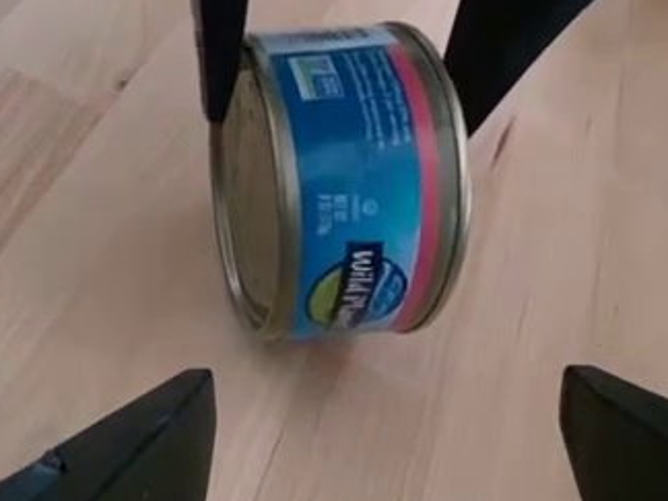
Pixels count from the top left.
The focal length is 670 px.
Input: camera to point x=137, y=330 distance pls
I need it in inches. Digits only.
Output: 7.5
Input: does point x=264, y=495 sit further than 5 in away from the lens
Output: yep
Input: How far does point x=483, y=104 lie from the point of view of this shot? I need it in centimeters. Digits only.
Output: 17.5
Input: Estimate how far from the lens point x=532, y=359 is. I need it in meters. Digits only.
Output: 0.232
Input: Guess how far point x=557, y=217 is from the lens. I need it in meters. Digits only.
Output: 0.271
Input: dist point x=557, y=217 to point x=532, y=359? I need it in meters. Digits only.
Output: 0.068
